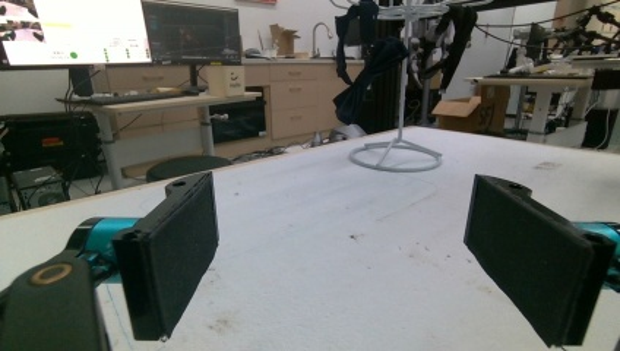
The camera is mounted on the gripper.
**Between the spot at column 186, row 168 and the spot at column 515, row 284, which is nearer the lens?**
spot at column 515, row 284

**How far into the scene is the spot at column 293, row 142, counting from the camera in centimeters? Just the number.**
317.8

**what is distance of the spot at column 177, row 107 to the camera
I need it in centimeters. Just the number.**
139.6

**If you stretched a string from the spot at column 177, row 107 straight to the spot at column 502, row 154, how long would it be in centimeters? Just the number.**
128.8

